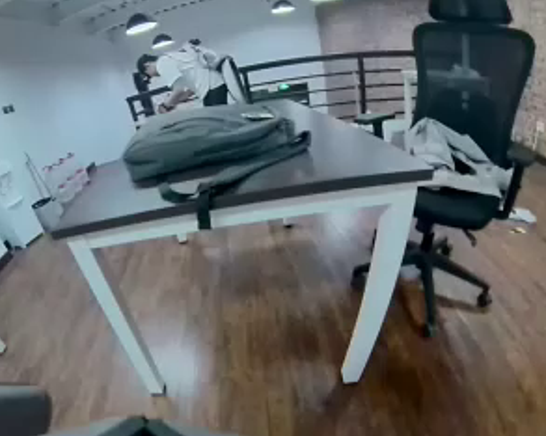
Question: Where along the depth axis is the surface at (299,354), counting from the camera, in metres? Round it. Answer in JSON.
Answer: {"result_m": 1.12}

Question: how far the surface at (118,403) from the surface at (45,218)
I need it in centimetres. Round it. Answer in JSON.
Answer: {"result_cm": 230}

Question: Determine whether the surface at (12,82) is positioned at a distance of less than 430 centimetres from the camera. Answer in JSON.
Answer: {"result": true}

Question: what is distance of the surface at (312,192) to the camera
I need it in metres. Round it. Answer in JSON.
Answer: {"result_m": 0.61}

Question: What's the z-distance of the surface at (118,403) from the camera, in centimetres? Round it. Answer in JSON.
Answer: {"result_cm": 83}

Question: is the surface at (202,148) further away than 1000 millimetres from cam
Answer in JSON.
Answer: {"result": false}

